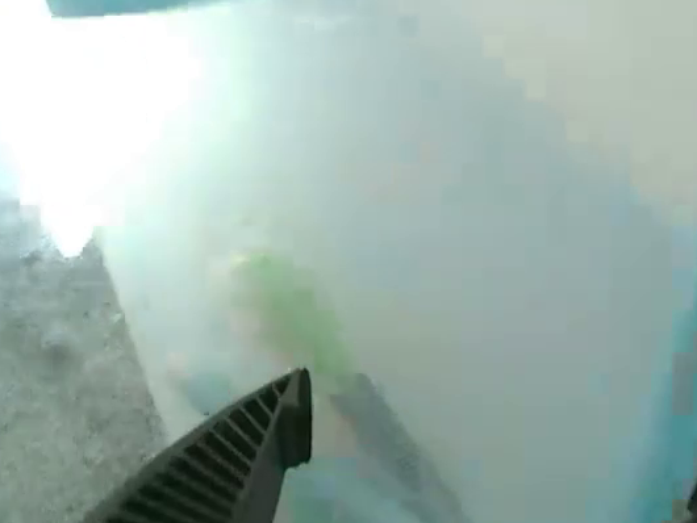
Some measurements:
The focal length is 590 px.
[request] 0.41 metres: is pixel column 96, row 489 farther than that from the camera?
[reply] No.
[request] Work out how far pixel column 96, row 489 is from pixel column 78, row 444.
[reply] 0.022 metres.
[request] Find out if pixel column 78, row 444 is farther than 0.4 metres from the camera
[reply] No.
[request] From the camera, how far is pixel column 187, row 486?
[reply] 0.090 metres.
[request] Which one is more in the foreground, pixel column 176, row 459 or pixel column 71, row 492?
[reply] Pixel column 176, row 459.
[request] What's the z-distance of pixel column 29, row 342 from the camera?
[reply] 0.288 metres.
